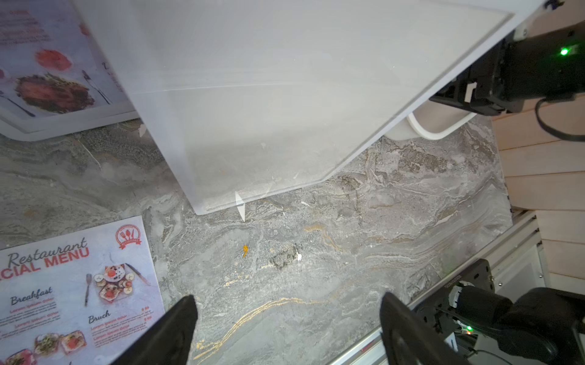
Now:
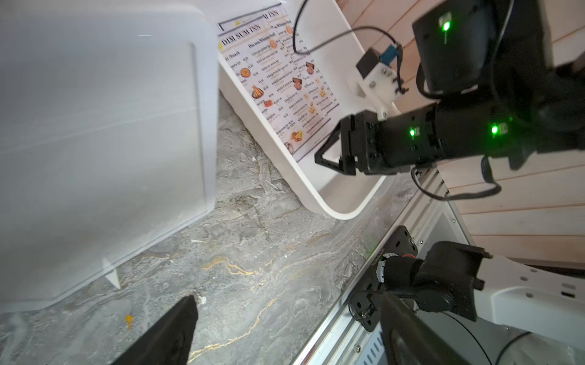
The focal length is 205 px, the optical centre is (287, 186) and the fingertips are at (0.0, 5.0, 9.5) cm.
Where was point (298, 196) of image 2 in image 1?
[394, 194]
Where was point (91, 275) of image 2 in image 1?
[227, 203]
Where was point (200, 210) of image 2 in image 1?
[313, 177]
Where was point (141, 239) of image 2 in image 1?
[264, 186]
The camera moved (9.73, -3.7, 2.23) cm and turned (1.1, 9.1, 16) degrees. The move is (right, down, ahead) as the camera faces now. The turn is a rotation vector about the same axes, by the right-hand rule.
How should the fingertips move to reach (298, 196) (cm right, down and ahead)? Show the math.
In image 1: (394, 194)
Lens distortion: small
With the camera's turn undone = (394, 194) rotated by (-1.1, -9.1, -16) degrees = (355, 174)
Disparity in x = 355 - 298 = 57 px
Pixels from centre = 355 - 287 = 68 px
Depth = (focal length * move right - pixels from centre * move ahead) / disparity = (205 * 9.73 - 68 * 2.23) / 57 = (1994.65 - 151.64) / 57 = 1843.01 / 57 = 32.3 cm
Right of the camera = (x - centre x) * depth / focal length = (298 - 287) * 32.3 / 205 = 1.7 cm
Down from the camera = (y - centre y) * depth / focal length = (196 - 186) * 32.3 / 205 = 1.6 cm
From the fingertips = (right, down, depth) - fingertips = (1.7, 1.6, 32.3) - (0.0, 5.0, 9.5) = (1.7, -3.4, 22.8) cm
If I closed now, would that point be between the fingertips? no
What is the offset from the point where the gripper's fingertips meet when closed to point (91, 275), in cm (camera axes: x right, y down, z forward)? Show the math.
In image 1: (227, 203)
Lens distortion: small
With the camera's turn undone = (227, 203) rotated by (-1.1, -9.1, -16) degrees = (198, 230)
Disparity in x = 198 - 91 = 107 px
Pixels from centre = 198 - 287 = -89 px
Depth = (focal length * move right - pixels from centre * move ahead) / disparity = (205 * 9.73 - (-89) * 2.23) / 107 = (1994.65 - (-198.47)) / 107 = 2193.12 / 107 = 20.5 cm
Right of the camera ~ -19.6 cm
Down from the camera ~ 8.3 cm
From the fingertips = (right, down, depth) - fingertips = (-19.6, 8.3, 20.5) - (0.0, 5.0, 9.5) = (-19.6, 3.3, 11.0) cm
If I closed now, would that point be between the fingertips? no
